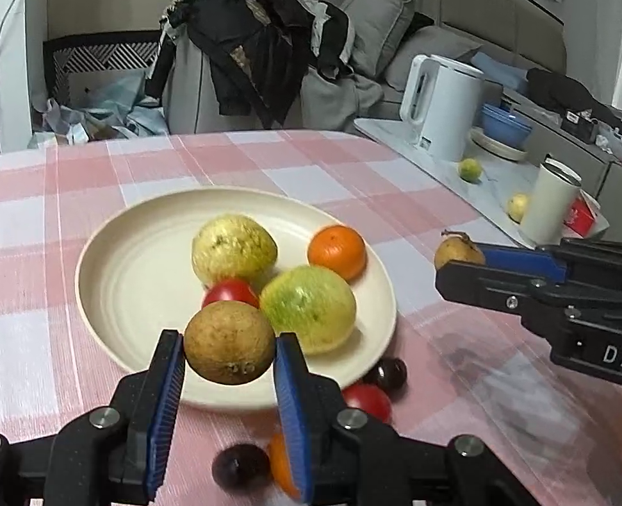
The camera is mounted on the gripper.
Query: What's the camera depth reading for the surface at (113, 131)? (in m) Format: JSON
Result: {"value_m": 1.314}
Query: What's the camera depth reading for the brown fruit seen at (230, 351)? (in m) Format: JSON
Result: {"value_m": 0.108}
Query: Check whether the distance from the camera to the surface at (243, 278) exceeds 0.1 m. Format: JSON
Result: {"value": true}
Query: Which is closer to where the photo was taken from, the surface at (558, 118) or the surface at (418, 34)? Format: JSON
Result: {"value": "surface at (558, 118)"}
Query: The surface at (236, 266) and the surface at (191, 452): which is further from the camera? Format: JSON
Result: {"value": "surface at (236, 266)"}
